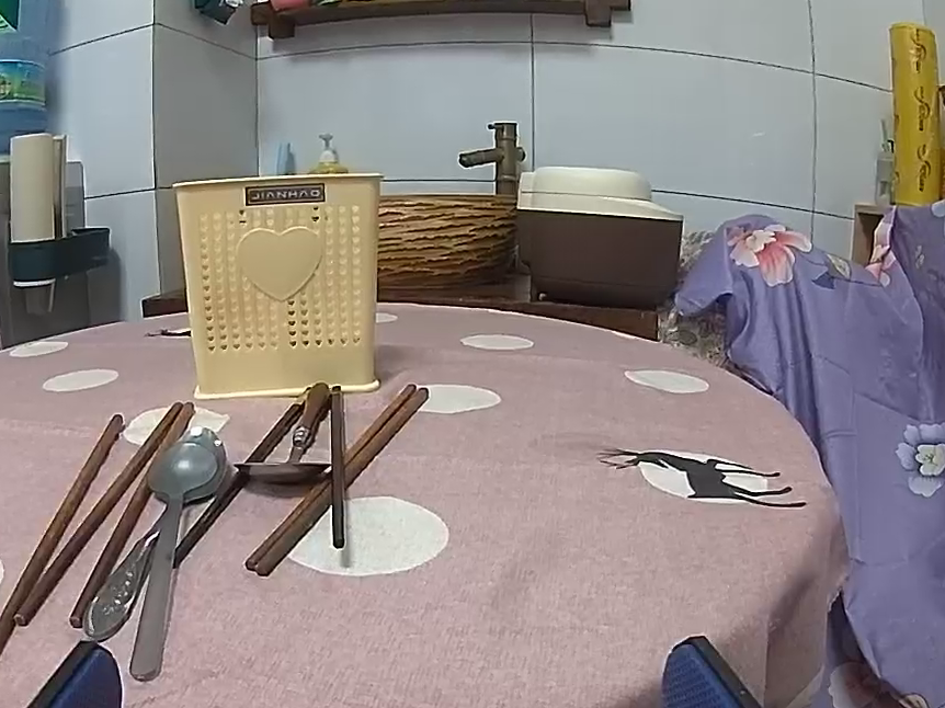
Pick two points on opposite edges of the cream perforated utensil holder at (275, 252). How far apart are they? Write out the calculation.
True span ≈ 13.0 cm
Edge pixels: (187, 290), (375, 281)
Apparent span = √((375 − 187)² + (290 − 281)²) = 188 px
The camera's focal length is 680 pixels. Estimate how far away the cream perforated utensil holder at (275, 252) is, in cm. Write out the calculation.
Distance from the camera = focal length × true span ÷ apparent span = 680 × 13.0 ÷ 188 = 47.0 cm
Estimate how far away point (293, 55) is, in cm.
126.9
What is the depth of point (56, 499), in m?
0.316
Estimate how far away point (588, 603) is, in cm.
23.1
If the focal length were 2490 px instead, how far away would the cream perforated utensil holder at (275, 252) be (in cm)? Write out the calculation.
Distance from the camera = focal length × true span ÷ apparent span = 2490 × 13.0 ÷ 188 = 172.2 cm
